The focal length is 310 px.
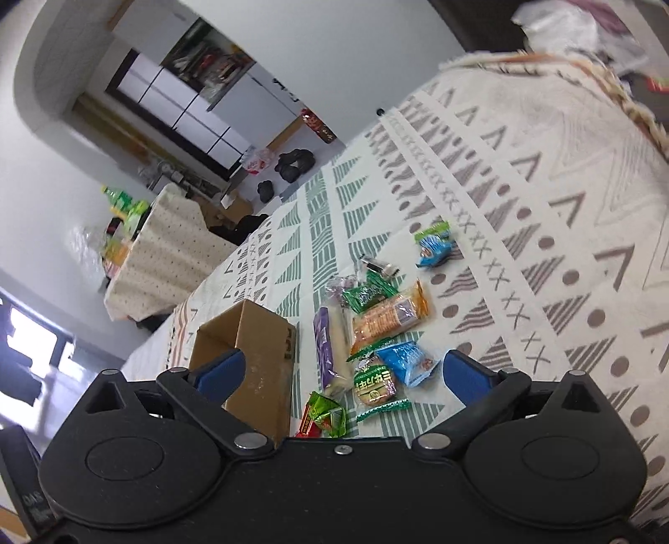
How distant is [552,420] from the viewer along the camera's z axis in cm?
5.4

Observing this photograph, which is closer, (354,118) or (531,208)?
(531,208)

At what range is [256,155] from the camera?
2451mm

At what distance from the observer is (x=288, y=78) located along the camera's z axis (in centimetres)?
129.0

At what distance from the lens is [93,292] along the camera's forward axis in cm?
147.0

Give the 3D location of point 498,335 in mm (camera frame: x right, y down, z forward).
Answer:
(136, 53, 246)

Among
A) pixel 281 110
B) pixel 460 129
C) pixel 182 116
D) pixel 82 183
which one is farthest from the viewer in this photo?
pixel 182 116

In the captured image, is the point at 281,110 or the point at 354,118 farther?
the point at 281,110

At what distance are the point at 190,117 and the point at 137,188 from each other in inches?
61.04

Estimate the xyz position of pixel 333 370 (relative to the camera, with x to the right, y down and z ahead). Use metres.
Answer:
(-0.010, 0.101, 0.319)

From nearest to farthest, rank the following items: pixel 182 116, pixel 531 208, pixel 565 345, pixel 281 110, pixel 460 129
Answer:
pixel 565 345, pixel 531 208, pixel 460 129, pixel 281 110, pixel 182 116

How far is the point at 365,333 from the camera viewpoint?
33.0 centimetres

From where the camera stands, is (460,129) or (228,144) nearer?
(460,129)

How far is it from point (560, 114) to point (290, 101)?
255.7 centimetres

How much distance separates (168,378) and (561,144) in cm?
39.0

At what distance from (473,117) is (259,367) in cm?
45.9

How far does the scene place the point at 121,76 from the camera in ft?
6.888

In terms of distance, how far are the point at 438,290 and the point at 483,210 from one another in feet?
0.349

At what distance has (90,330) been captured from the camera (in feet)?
4.568

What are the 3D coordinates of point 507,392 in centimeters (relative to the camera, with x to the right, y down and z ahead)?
(4.5, 3.2, 7.3)

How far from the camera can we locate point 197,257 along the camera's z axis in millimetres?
1055

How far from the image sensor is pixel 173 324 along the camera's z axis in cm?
89.3

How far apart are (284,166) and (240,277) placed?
4.720ft
